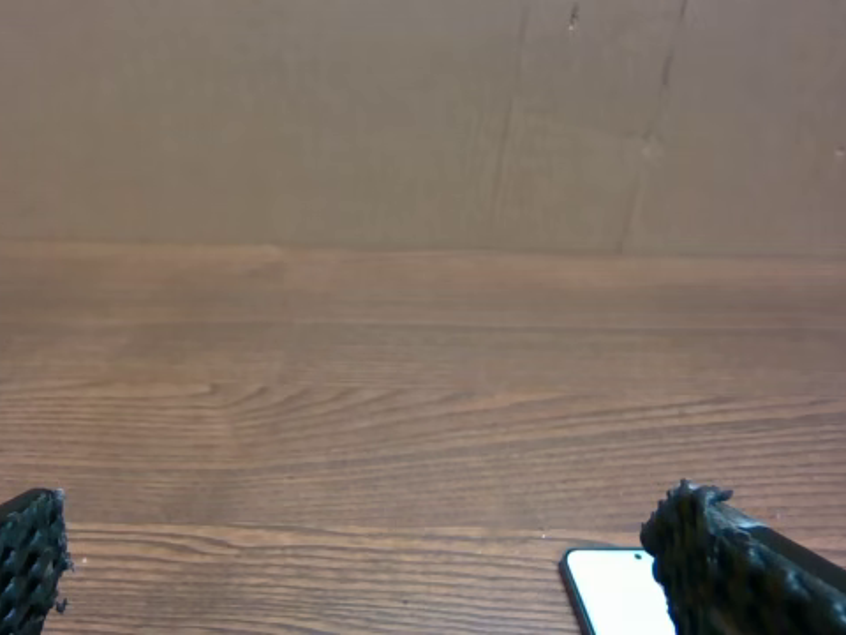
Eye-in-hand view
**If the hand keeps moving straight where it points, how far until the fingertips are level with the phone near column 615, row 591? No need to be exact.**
around 4 in

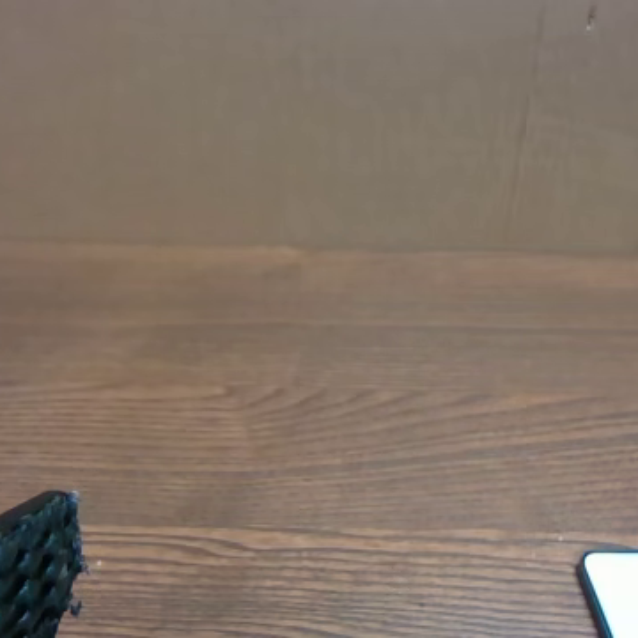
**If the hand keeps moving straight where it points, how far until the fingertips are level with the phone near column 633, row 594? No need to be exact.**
around 4 in

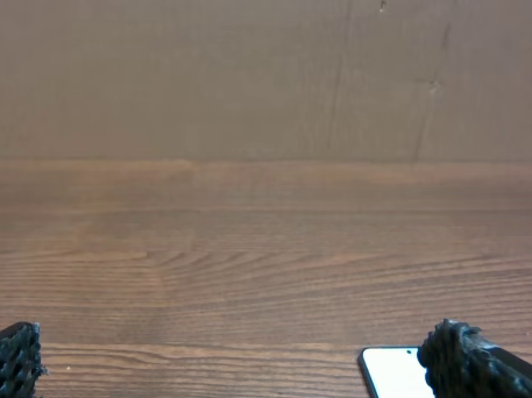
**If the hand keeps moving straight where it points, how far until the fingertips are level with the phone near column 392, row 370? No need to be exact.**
around 5 in

